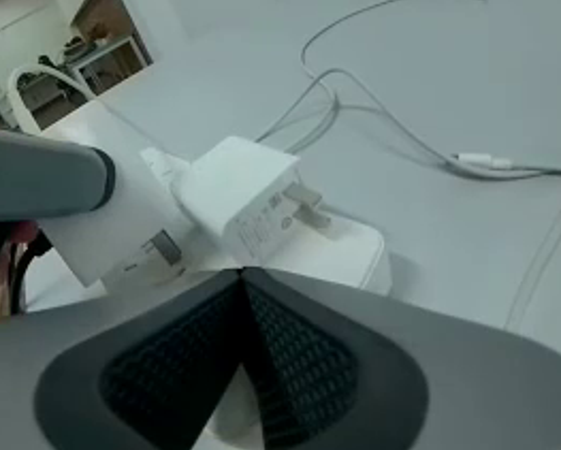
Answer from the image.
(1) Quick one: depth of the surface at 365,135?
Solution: 21.4 centimeters
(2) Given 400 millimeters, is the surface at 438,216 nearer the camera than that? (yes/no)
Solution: yes
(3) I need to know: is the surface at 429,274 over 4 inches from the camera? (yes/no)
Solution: yes
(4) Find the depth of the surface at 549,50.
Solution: 19.0 centimeters
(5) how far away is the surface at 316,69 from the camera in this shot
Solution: 32.2 centimeters
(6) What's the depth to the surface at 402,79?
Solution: 24.4 centimeters
